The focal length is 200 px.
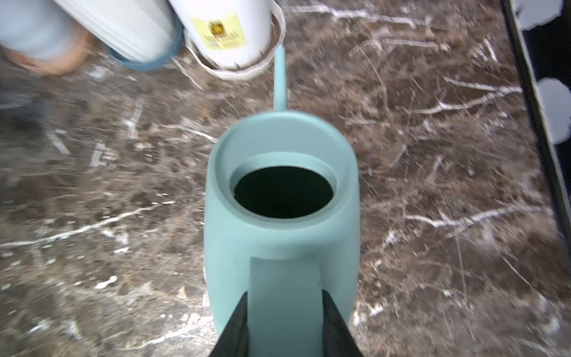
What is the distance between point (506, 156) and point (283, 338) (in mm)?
414

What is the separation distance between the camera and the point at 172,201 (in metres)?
0.302

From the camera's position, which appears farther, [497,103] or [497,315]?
[497,103]

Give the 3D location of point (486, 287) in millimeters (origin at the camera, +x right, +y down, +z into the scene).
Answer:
(267, 135, 266)

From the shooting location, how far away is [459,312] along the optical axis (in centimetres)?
26.1

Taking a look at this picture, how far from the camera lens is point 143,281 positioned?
0.279 m

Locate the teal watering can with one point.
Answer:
[279, 241]

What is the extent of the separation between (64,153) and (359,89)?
1.620 feet

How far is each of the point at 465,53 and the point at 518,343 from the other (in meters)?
0.398

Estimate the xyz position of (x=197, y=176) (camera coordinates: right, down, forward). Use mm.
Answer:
(-136, -2, 309)

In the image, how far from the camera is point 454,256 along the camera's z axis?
27.5cm

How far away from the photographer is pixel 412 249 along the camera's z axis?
27.9cm

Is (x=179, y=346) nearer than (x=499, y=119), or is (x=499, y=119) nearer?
(x=179, y=346)

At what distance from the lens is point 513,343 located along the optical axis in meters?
0.252

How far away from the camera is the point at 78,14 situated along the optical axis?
257 mm

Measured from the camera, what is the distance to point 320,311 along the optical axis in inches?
2.68

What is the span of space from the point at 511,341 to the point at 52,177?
0.692 m

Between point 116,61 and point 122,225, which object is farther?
point 116,61
